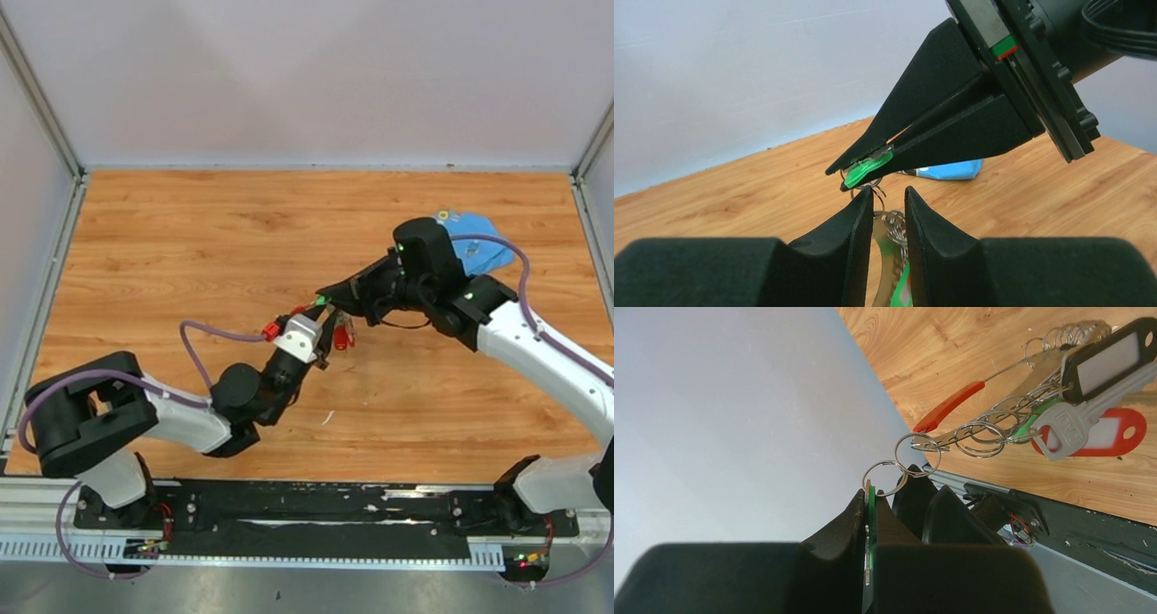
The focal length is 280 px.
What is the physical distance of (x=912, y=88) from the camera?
99 mm

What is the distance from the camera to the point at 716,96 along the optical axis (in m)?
0.53

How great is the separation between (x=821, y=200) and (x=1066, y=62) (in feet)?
1.33

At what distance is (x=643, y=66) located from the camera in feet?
1.51

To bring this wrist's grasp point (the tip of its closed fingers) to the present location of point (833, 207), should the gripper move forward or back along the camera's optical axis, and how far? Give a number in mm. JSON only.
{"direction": "forward", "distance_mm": 288}

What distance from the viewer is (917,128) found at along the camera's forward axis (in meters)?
0.11

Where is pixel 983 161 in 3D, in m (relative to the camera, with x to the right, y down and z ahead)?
(0.167, 0.009, 0.498)

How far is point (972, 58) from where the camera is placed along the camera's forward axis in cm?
9.1

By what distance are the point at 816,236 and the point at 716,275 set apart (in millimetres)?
50

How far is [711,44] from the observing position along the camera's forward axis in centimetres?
49.0

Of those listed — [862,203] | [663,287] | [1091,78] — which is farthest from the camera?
[1091,78]

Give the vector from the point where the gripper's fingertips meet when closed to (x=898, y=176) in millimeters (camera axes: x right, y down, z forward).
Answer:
(15, 17, 340)

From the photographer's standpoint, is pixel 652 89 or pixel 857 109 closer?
pixel 652 89

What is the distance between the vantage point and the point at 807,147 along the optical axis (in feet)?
1.94

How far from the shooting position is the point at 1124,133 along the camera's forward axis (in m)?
0.55

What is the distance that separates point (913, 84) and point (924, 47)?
13 millimetres

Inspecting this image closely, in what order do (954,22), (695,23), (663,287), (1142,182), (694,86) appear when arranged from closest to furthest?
(663,287) → (954,22) → (1142,182) → (695,23) → (694,86)

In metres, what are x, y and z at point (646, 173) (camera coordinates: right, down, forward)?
(-0.469, 0.033, 0.526)

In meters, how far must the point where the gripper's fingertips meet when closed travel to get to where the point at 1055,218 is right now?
0.34

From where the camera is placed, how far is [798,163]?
0.55 metres

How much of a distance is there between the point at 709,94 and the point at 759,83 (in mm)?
92

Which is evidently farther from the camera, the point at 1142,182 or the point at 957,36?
the point at 1142,182

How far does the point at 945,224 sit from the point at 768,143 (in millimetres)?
606

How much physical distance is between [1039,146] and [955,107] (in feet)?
1.65

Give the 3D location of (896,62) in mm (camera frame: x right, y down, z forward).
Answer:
(16, -234, 693)

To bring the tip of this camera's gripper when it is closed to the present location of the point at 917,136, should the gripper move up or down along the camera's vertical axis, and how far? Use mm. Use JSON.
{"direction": "up", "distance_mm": 26}

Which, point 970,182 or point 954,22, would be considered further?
point 970,182
